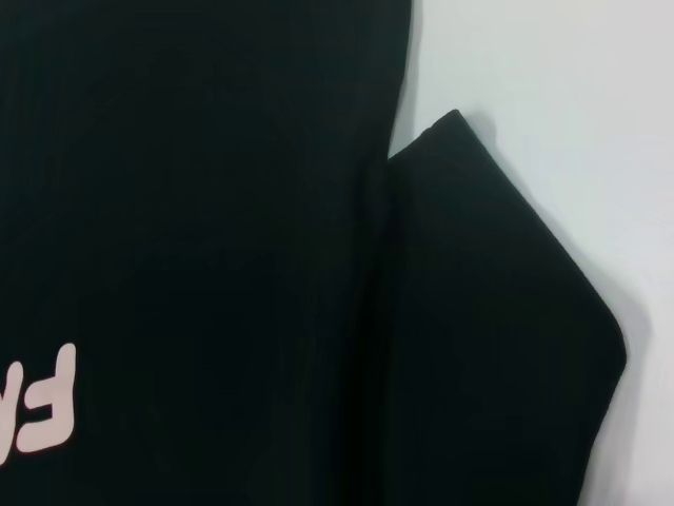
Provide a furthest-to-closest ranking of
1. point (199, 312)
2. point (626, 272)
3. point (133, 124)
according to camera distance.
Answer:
point (133, 124) → point (199, 312) → point (626, 272)

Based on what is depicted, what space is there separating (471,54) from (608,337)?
12.8 cm

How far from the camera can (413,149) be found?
0.254 meters

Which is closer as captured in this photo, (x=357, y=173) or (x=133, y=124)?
(x=357, y=173)

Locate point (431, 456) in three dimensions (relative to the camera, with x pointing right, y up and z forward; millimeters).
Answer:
(29, -66, 208)

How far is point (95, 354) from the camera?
29.7cm

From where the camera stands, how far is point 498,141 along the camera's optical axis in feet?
0.789

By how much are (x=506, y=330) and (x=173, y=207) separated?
0.174 meters

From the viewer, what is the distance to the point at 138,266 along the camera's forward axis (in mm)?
305

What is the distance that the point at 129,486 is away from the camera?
0.262 meters

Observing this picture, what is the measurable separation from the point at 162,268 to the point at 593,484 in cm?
20.1

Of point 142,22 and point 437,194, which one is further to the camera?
point 142,22

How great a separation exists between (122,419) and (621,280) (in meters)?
0.206

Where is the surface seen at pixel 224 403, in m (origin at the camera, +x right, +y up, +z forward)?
(-0.047, -0.059, 0.254)

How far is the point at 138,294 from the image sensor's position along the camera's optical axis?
11.74 inches

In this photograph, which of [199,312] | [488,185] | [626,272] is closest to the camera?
[626,272]

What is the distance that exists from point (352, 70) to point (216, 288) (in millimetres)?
114

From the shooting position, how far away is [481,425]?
8.04 inches

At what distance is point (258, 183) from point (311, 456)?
0.122 meters

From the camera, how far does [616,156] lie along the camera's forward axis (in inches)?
8.57

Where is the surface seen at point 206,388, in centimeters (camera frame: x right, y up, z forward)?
(-5.6, -5.5, 26.1)

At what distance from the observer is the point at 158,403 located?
27.0 cm

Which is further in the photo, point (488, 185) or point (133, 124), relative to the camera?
point (133, 124)
